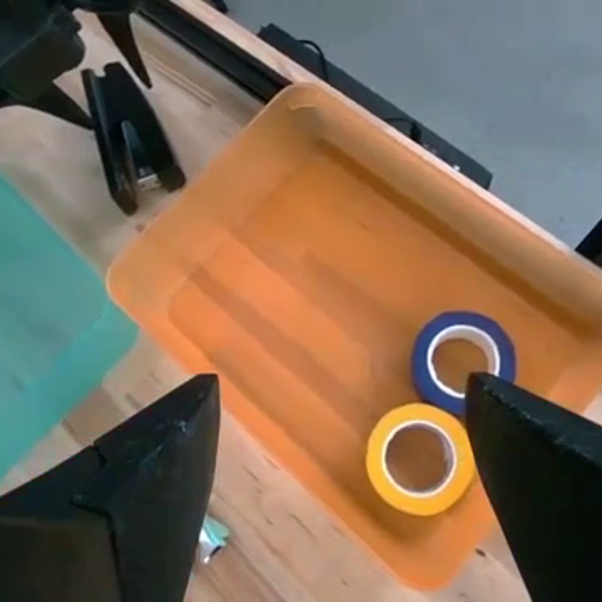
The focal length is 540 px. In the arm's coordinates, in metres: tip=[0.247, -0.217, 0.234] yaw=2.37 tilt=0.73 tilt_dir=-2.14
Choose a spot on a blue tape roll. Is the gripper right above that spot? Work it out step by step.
Blue tape roll: at (460, 355)
Where the gripper would land: (384, 463)
Offset right in the image: about 0.052 m
Offset up in the image: about 0.069 m
Image right, in the arm's axes = (cos(yaw), sin(yaw)) = (cos(2.37), sin(2.37)) = (-0.717, 0.697)
Image up, in the arm's axes = (-sin(yaw), cos(yaw)) = (-0.697, -0.717)
Move = offset right * image right + offset up * image up = 0.052 * (-0.717, 0.697) + 0.069 * (-0.697, -0.717) = (-0.085, -0.013) m
Target = tip + move = (0.247, -0.217) + (-0.085, -0.013) = (0.162, -0.230) m
Distance to move = sqrt((-0.085)^2 + (-0.013)^2) = 0.086 m
Lined up (within 0.02 m)? 0.086 >= 0.02, so no
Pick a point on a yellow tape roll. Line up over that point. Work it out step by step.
Yellow tape roll: at (418, 455)
Where the gripper would land: (384, 463)
Offset right in the image: about 0.021 m
Offset up in the image: about 0.006 m
Image right, in the arm's axes = (cos(yaw), sin(yaw)) = (cos(2.37), sin(2.37)) = (-0.717, 0.697)
Image up, in the arm's axes = (-sin(yaw), cos(yaw)) = (-0.697, -0.717)
Move = offset right * image right + offset up * image up = 0.021 * (-0.717, 0.697) + 0.006 * (-0.697, -0.717) = (-0.019, 0.010) m
Target = tip + move = (0.247, -0.217) + (-0.019, 0.010) = (0.228, -0.207) m
Distance to move = sqrt((-0.019)^2 + 0.010^2) = 0.021 m
Lined up before the move (within 0.02 m)? 0.021 >= 0.02, so no
